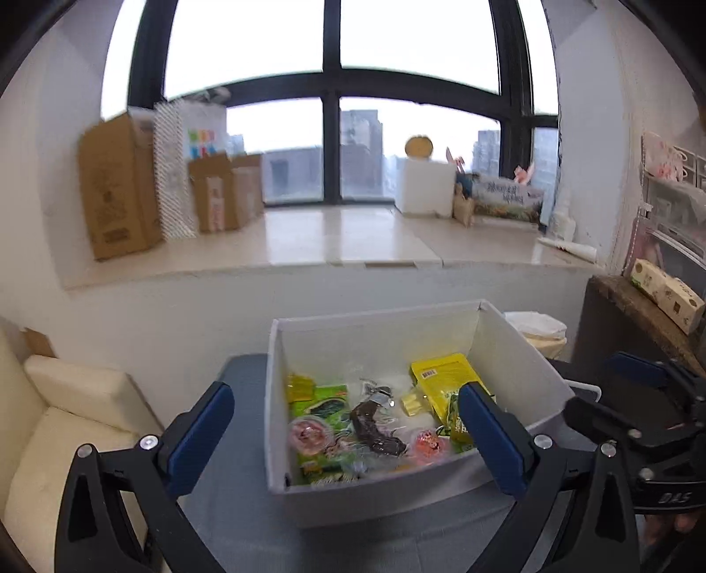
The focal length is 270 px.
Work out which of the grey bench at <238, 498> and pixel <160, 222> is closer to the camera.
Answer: The grey bench at <238, 498>, it seems.
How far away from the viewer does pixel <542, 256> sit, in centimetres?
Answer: Somewhere near 51.9 centimetres.
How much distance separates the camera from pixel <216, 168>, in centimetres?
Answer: It's roughly 55.4 centimetres from the lens.
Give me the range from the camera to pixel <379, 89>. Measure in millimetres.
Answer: Maybe 699 millimetres.
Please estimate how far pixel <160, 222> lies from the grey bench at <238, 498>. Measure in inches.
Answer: The distance is about 27.1 inches.
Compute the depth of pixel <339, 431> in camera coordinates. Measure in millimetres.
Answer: Close to 285 millimetres.
